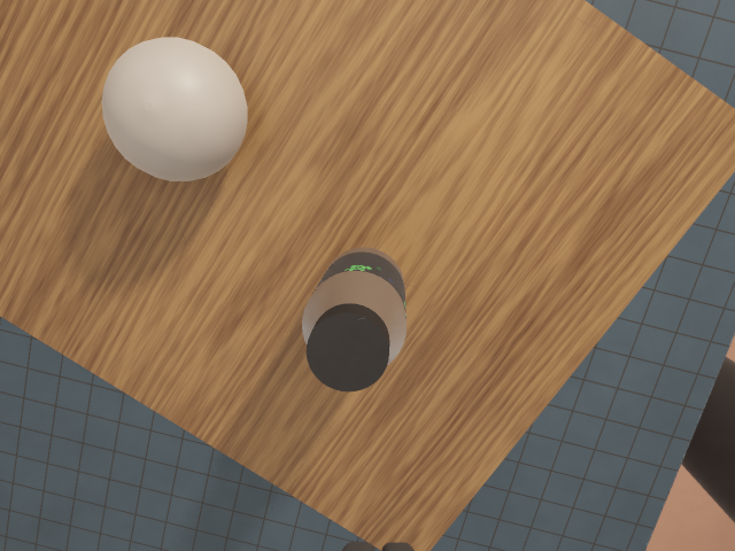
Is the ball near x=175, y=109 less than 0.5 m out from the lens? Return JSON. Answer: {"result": true}
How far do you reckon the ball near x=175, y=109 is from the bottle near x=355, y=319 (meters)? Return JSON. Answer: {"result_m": 0.114}
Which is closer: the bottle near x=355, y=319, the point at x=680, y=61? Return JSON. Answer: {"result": "bottle near x=355, y=319"}
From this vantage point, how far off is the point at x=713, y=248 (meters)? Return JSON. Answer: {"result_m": 0.294}
